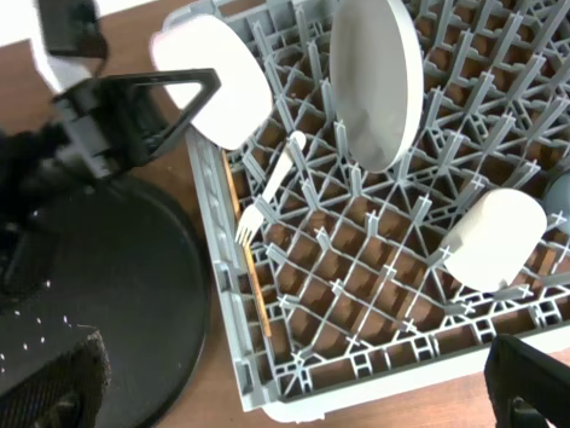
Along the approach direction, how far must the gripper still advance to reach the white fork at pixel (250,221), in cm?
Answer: 34.2 centimeters
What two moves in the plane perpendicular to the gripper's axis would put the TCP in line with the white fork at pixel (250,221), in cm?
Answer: left by 5.0 centimeters, down by 13.3 centimeters
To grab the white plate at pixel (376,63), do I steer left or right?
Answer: right
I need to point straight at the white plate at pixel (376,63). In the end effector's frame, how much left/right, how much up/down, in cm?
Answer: right by 8.1 centimeters, up by 4.2 centimeters
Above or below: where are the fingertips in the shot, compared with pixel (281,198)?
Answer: below
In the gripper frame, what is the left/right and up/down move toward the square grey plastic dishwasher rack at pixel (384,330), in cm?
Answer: right by 10.2 centimeters, down by 23.0 centimeters
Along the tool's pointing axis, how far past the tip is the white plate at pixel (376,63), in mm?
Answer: 338 millimeters
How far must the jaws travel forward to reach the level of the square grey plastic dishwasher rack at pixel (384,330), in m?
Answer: 0.268 meters
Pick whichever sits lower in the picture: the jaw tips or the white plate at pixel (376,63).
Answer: the jaw tips
